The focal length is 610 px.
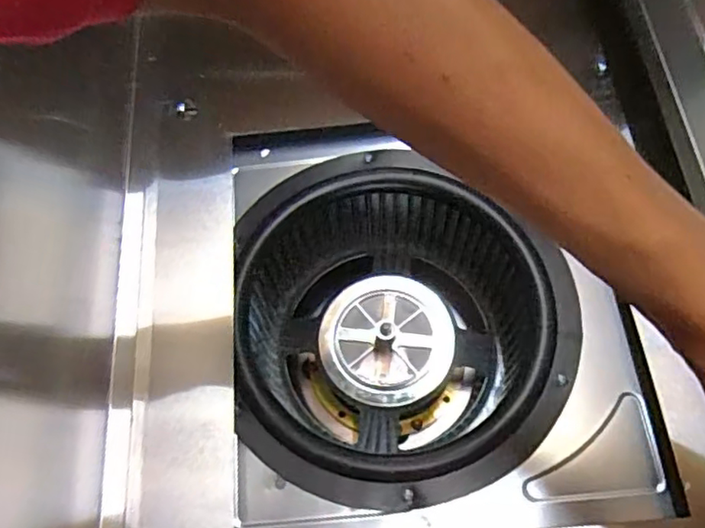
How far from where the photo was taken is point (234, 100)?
551mm

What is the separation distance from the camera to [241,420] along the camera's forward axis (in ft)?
1.506

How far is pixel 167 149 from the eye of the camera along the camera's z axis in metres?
0.585

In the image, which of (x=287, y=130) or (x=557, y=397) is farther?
(x=287, y=130)

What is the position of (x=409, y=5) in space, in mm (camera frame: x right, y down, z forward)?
(19, -88, 210)

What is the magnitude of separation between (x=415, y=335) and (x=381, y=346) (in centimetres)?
3.2

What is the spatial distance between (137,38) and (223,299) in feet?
1.458

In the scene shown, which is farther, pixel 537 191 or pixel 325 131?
pixel 325 131

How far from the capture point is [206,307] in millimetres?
884

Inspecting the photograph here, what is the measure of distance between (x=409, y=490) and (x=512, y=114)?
0.300 metres

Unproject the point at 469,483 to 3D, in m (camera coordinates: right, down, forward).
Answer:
(0.082, 0.154, 0.431)

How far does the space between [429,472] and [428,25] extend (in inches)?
12.60

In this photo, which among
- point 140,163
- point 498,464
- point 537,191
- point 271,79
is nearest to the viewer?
point 537,191

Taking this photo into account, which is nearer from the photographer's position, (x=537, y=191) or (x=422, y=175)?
(x=537, y=191)

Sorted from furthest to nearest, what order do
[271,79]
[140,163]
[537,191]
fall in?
[140,163], [271,79], [537,191]

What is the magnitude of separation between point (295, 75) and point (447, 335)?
267 mm

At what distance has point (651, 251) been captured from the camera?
0.687ft

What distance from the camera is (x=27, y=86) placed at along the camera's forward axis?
0.539 meters

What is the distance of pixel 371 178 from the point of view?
1.782 feet

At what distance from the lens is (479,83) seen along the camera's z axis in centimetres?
21.3

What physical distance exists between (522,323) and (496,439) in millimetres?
147

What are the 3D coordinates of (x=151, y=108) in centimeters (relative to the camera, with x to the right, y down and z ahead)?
(-18.7, -14.4, 56.4)

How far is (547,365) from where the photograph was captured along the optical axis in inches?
18.46
